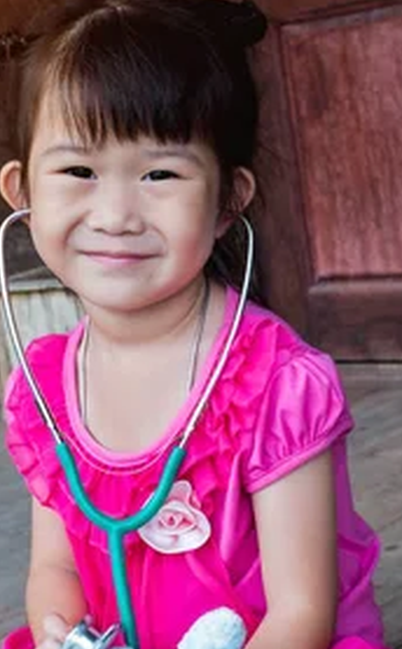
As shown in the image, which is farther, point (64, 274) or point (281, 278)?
point (281, 278)

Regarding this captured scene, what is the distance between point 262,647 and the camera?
123 cm

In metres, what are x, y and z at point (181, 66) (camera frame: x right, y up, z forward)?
(-0.02, 0.21, 1.23)

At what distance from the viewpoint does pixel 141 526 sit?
1247mm

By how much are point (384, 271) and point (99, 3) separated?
1.82m

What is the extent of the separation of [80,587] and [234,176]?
0.43 m

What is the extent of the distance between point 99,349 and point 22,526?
3.39 ft

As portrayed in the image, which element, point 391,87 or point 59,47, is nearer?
point 59,47

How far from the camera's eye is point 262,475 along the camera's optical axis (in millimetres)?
1249

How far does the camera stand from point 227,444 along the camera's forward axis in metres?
1.26

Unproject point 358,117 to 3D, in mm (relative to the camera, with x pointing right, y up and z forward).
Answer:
(314, 411, 3016)

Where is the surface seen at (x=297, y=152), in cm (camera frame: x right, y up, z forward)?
(20, 35, 313)

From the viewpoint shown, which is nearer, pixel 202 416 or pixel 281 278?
pixel 202 416

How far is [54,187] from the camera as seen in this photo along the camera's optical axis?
1.26 meters

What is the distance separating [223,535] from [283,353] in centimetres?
17

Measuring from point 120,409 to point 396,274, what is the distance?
5.75 feet

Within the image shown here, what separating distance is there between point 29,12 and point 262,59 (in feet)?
2.09

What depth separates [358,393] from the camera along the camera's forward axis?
2.95m

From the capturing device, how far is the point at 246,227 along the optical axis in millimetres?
1305

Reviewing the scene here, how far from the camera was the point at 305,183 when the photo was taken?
313 cm

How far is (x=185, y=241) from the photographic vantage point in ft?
4.10
